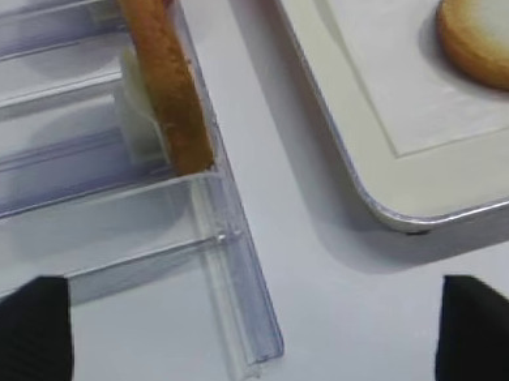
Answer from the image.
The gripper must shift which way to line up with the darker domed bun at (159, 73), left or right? left
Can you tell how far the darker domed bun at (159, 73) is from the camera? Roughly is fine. approx. 25 centimeters
